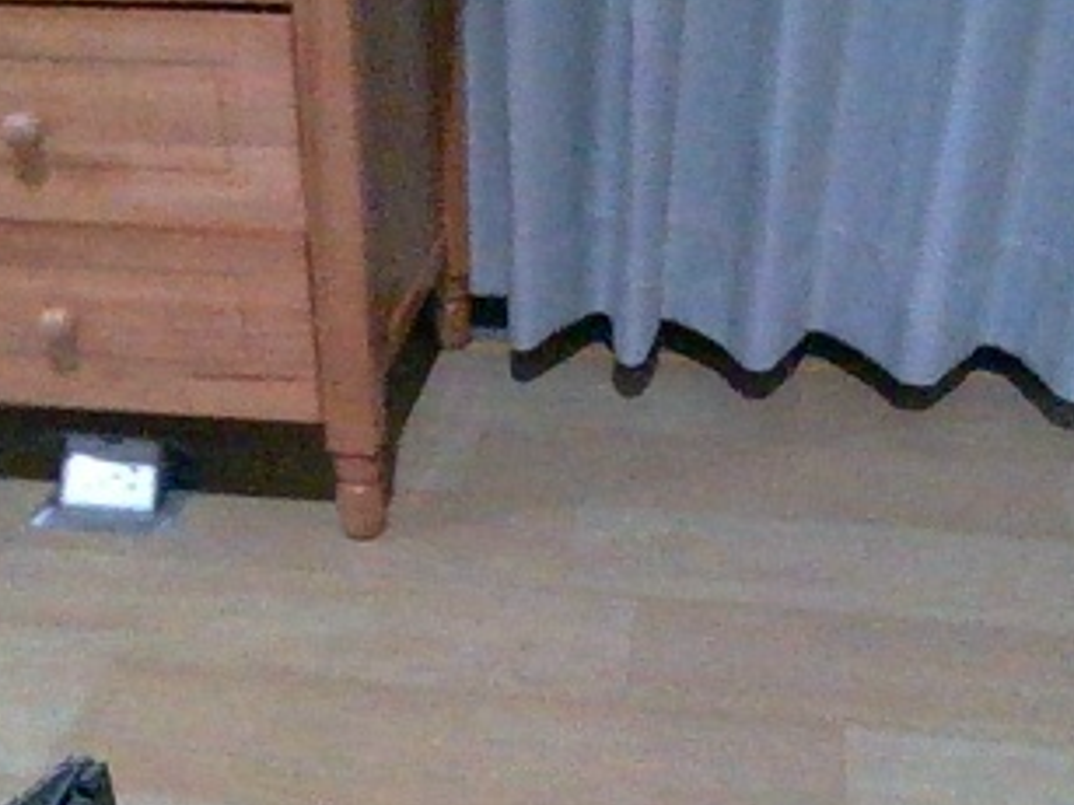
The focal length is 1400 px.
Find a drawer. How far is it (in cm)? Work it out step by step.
Pixel: (12, 113)
Edges: (19, 217), (25, 7)
Size in the image = √((25 − 19)² + (217 − 7)²) = 210 px
Actual size ≈ 13.5 cm
Distance from the camera = focal length × actual size / size in the image = 1400 × 13.5 / 210 = 90.0 cm
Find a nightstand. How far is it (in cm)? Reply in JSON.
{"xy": [96, 96], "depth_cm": 88.7}
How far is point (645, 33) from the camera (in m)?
1.041
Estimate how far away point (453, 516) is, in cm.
113.9
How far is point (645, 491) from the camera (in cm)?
117.4
